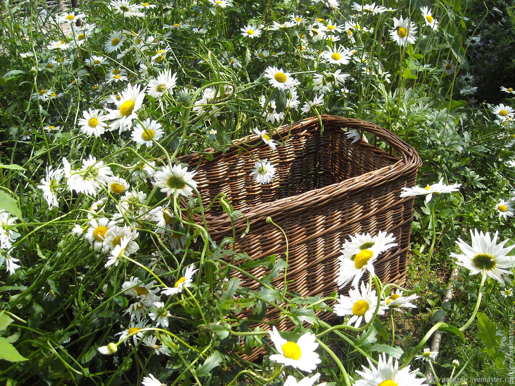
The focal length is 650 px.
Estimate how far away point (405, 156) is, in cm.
113.7
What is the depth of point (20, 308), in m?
0.980
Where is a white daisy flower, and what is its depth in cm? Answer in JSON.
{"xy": [358, 305], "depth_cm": 86.3}
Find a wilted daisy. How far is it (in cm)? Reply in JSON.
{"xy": [430, 190], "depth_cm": 97.9}
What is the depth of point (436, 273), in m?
1.311
